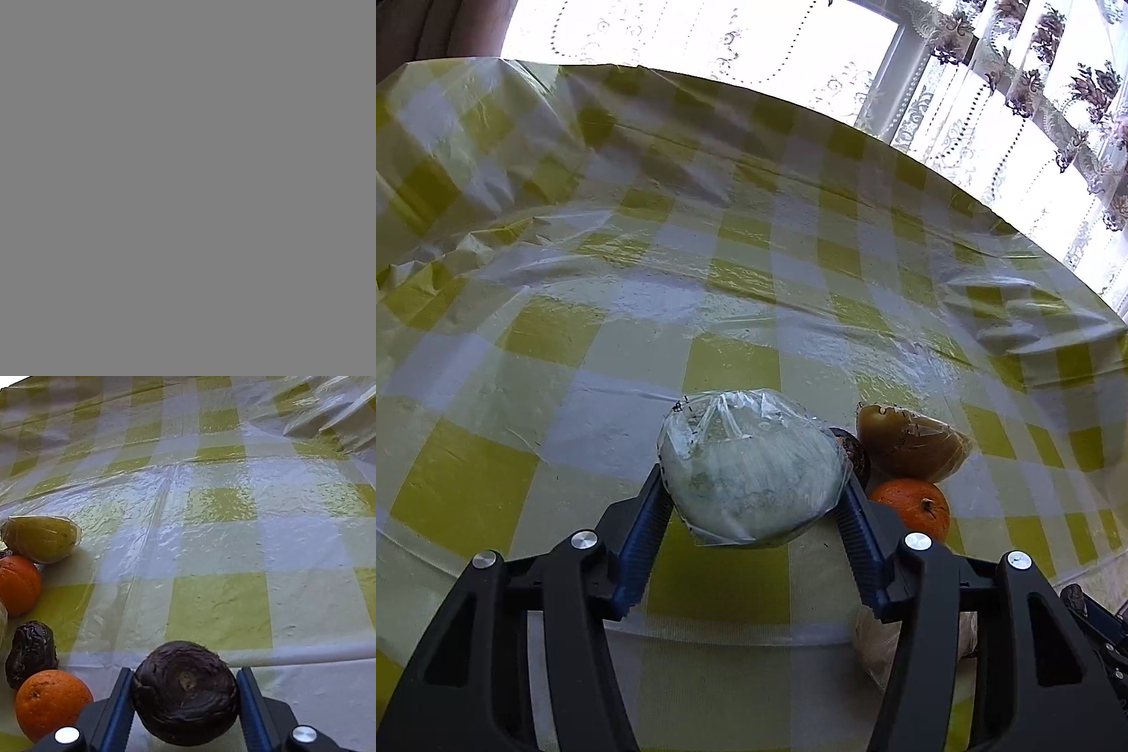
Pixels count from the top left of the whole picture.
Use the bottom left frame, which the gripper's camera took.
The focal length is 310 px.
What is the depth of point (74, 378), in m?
0.45
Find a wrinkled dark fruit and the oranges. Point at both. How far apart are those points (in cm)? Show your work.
Wrinkled dark fruit: pixel (186, 699), depth ≈ 10.6 cm
Oranges: pixel (54, 702), depth ≈ 11.6 cm
Offset in the image plane ≈ 5.6 cm
Depth offset = 11.6 - 10.6 = 1.0 cm
Distance = √(offset in the image plane² + depth offset²) = √(5.6² + 1.0²) = 5.7 cm
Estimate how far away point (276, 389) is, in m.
0.36
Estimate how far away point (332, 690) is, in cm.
12.8
